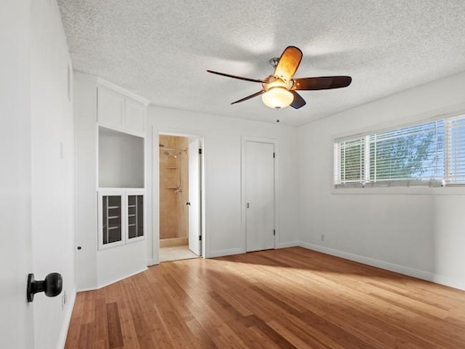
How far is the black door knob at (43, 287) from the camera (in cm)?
73.0
